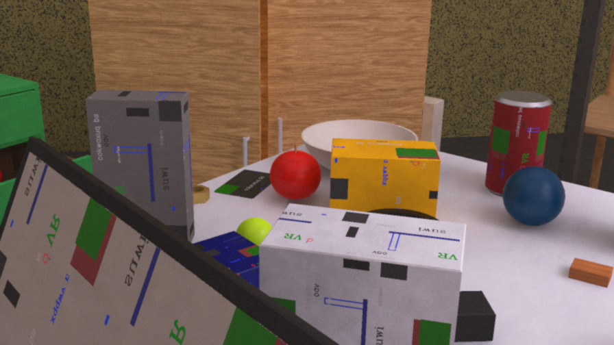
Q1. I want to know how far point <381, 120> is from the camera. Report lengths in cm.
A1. about 199.4 cm

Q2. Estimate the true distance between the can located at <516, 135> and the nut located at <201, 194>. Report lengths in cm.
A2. about 37.9 cm

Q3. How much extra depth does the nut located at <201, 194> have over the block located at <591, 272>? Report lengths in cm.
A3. about 16.3 cm

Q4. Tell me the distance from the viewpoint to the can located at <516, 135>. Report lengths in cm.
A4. about 82.2 cm

